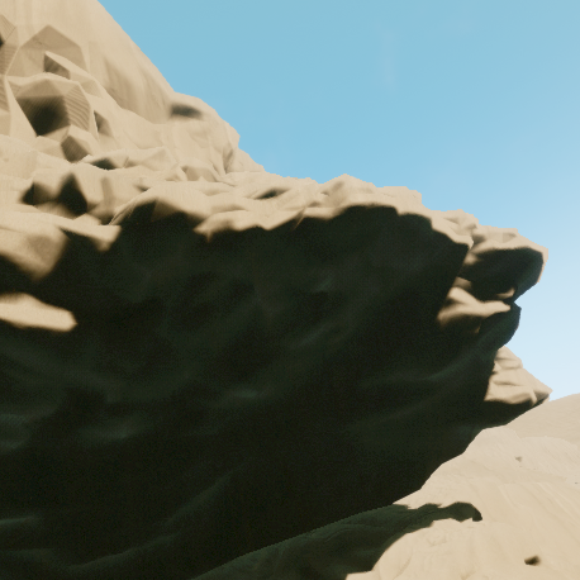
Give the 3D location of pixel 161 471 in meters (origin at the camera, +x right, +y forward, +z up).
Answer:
(-2.81, 9.12, -4.05)

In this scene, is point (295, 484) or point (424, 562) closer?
point (424, 562)

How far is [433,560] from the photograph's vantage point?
8.31 meters

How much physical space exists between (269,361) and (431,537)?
20.6 feet

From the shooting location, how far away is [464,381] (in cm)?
1219

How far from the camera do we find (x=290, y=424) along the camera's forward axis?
10901mm

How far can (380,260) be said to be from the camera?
959cm

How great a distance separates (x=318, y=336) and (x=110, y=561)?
6.92 metres

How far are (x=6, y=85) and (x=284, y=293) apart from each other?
16.9m

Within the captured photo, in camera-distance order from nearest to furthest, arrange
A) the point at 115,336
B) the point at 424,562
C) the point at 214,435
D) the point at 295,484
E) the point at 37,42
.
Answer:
the point at 115,336, the point at 424,562, the point at 214,435, the point at 295,484, the point at 37,42

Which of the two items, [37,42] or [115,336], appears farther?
[37,42]

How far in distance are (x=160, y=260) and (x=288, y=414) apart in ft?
18.1

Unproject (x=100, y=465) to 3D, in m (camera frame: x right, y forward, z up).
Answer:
(-3.93, 8.74, -3.70)

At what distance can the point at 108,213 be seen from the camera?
8661 millimetres

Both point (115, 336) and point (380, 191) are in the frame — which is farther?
point (380, 191)

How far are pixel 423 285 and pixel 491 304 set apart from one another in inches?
88.5

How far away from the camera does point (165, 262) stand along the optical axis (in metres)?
8.02

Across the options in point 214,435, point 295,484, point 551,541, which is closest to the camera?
point 214,435

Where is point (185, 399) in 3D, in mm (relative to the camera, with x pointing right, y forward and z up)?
(-2368, 9507, -2545)

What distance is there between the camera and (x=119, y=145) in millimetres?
22597

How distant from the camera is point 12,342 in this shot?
678cm

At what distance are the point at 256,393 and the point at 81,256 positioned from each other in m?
5.36

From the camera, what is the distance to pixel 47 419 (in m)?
8.08
